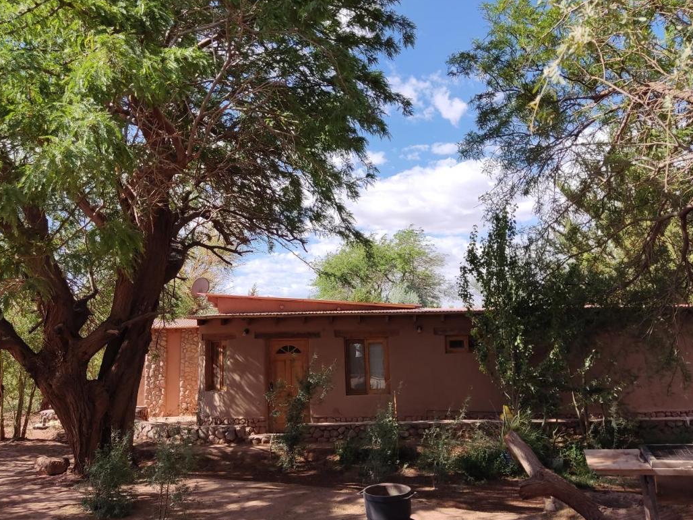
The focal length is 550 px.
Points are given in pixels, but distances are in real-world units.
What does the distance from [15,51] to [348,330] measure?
394 inches

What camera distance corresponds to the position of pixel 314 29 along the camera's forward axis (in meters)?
7.37

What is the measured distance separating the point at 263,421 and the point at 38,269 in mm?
8501

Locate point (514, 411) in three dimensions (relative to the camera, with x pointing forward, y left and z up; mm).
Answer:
(10779, -3225, -2908)

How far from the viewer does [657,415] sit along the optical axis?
12.7 m

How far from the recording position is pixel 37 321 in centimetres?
1225

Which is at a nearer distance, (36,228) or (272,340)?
(36,228)

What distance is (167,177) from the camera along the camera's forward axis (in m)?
8.23

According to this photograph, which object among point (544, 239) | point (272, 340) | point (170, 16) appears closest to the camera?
point (170, 16)

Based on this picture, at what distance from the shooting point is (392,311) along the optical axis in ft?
43.7

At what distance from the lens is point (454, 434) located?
1182 cm

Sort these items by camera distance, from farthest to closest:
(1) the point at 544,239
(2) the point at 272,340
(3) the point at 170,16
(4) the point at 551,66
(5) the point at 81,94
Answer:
1. (2) the point at 272,340
2. (1) the point at 544,239
3. (3) the point at 170,16
4. (5) the point at 81,94
5. (4) the point at 551,66

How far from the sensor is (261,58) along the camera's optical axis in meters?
8.03

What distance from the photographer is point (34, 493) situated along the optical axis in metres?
8.66

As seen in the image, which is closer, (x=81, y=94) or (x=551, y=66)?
(x=551, y=66)

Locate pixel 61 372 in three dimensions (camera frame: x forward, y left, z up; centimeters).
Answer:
(921, 482, -190)

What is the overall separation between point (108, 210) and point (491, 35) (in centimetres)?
660

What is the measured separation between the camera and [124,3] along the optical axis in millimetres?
5889

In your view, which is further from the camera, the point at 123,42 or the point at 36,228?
the point at 36,228

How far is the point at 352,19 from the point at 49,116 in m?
6.08

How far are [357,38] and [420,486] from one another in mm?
8016

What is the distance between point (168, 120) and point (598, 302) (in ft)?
25.0

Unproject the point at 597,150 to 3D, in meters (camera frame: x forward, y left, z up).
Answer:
(7.27, -3.29, 1.44)
